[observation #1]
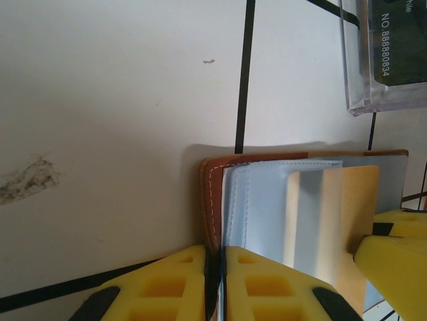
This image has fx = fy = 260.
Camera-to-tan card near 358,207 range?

12.6 centimeters, roughly.

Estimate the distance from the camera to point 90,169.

About 7.0 centimeters from the camera.

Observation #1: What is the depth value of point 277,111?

About 10.6 centimeters.

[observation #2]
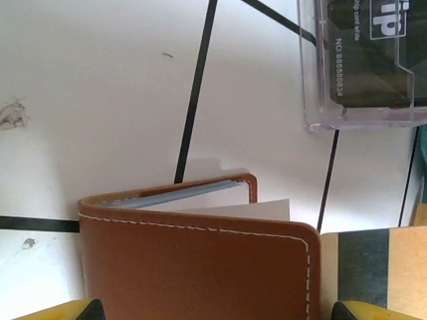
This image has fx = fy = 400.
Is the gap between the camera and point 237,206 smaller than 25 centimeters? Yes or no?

Yes.

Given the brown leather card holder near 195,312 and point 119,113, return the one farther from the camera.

It's point 119,113.

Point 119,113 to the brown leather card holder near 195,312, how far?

Around 7.2 centimeters.

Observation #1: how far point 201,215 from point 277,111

Just about 5.1 centimeters.

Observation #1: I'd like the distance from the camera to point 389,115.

16.1 centimeters, roughly.

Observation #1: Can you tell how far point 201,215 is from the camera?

I'd estimate 8.8 centimeters.

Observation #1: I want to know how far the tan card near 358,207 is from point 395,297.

Somewhere around 3.9 centimeters.

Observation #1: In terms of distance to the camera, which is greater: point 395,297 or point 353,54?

The more distant is point 353,54.

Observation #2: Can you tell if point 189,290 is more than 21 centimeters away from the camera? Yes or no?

No.

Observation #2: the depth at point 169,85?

14.7 centimeters from the camera.

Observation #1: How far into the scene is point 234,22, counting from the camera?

I'd estimate 8.8 centimeters.

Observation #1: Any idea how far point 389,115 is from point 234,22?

It comes to 12.7 centimeters.

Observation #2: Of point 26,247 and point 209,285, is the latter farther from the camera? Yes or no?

No.

